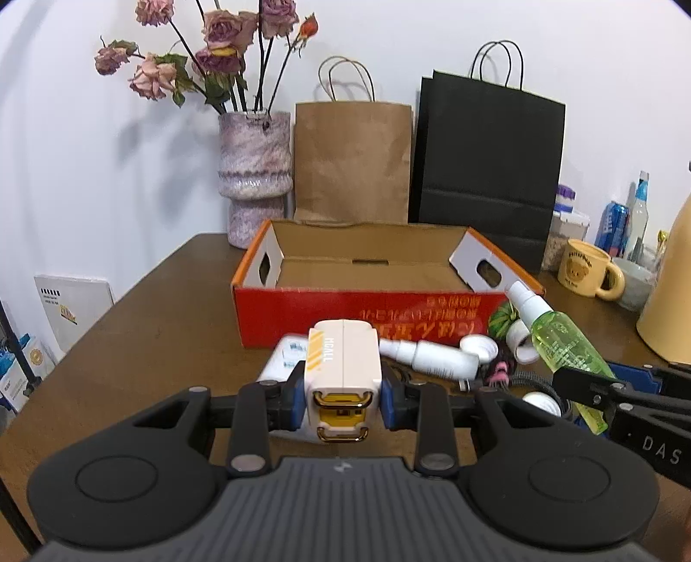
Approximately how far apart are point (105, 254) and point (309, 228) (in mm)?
628

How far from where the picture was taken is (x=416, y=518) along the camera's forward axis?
0.04m

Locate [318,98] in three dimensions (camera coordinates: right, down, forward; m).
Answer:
(-0.050, -0.343, 0.538)

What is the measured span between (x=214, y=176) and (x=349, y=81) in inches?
13.06

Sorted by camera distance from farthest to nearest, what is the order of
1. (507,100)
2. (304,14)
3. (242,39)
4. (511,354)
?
(304,14)
(507,100)
(242,39)
(511,354)

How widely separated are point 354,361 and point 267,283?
286mm

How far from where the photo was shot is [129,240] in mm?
679

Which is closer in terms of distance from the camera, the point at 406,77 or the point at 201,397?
the point at 201,397

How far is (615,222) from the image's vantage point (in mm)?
553

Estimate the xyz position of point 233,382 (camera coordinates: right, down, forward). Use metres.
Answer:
(-0.102, 0.091, 0.271)

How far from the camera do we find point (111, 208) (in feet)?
2.10

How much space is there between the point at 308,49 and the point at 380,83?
0.500ft

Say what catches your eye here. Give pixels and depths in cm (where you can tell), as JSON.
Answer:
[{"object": "white spray bottle", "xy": [437, 356], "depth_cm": 28.0}, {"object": "cream-and-yellow charger block", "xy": [343, 365], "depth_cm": 12.9}, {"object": "brown bench", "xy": [163, 328], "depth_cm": 33.2}, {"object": "open red cardboard box", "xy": [367, 314]}, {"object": "green spray bottle", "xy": [562, 341], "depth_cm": 16.5}, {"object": "white cotton-swab container", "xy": [280, 359], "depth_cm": 24.2}]

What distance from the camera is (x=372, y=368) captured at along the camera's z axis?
12.7cm

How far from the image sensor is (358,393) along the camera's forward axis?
12.1 centimetres

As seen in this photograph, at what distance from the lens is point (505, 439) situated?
0.06m

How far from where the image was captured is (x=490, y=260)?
1.405ft
